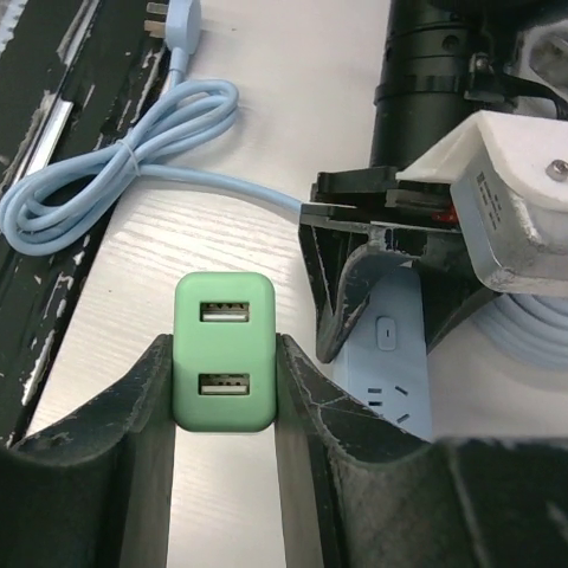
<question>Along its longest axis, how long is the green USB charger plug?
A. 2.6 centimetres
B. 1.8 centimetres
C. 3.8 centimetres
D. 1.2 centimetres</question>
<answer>C.</answer>
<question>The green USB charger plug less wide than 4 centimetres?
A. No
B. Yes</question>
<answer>B.</answer>
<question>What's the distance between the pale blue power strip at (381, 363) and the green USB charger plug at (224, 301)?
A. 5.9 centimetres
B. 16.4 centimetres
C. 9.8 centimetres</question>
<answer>B.</answer>
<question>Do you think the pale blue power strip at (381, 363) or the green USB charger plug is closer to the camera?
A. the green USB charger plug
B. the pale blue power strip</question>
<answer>A.</answer>
